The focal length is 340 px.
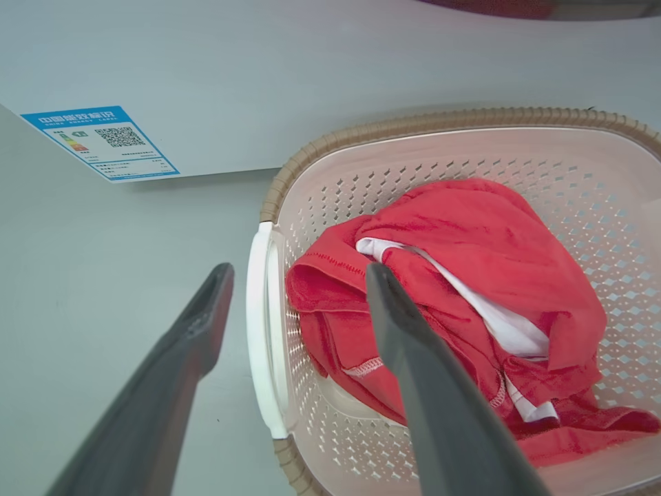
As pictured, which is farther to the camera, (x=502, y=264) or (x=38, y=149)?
(x=38, y=149)

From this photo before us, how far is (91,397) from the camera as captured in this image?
28.0 cm

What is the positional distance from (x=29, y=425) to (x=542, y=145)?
0.477 metres

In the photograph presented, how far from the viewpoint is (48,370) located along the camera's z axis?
0.929ft

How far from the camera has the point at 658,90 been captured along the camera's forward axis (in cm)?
27.3

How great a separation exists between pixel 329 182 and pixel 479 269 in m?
0.119

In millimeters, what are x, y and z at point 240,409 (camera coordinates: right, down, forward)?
(-82, 148, 293)

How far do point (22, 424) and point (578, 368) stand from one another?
1.532 ft

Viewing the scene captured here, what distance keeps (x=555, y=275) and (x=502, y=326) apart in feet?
0.170

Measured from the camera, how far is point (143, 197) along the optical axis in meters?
0.340

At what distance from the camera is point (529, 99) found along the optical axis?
25.9cm

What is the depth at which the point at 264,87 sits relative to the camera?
21.2 centimetres

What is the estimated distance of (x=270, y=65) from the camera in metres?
0.195

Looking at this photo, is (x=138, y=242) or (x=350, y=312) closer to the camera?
(x=350, y=312)

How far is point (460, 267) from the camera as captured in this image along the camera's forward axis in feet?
0.787

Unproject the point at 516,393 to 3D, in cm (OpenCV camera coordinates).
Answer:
(12.9, 10.1, 23.8)

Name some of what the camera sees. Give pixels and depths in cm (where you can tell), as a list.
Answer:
- label [100, 141]
- garment [477, 262]: 24.2 cm
- basket [477, 116]: 21.1 cm

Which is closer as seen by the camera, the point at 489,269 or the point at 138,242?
the point at 489,269
